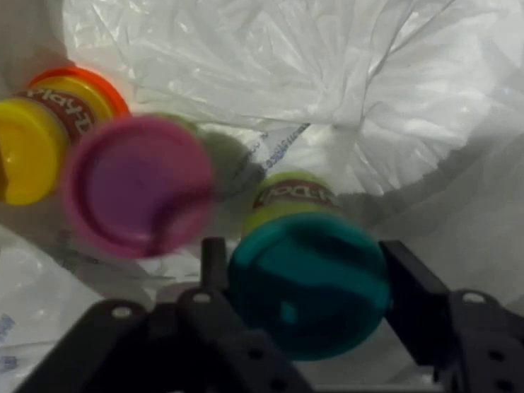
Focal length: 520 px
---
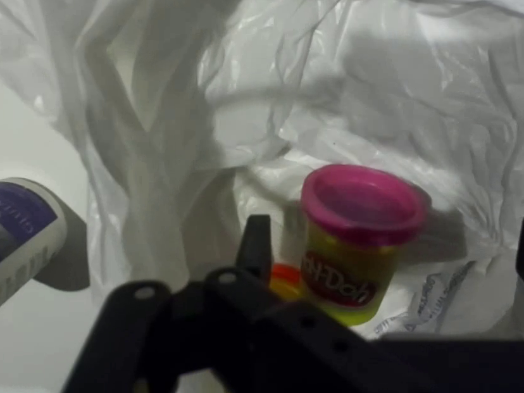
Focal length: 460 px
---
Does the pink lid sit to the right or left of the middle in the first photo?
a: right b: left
b
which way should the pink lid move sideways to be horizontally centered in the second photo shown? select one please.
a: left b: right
a
